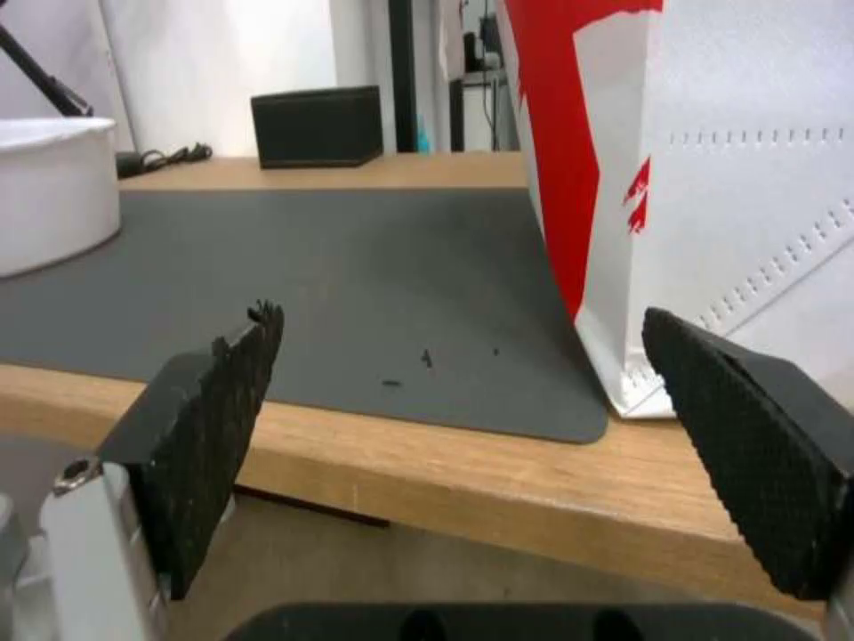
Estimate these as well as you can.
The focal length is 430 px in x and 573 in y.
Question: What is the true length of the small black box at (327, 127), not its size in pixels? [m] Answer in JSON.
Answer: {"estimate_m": 0.230}

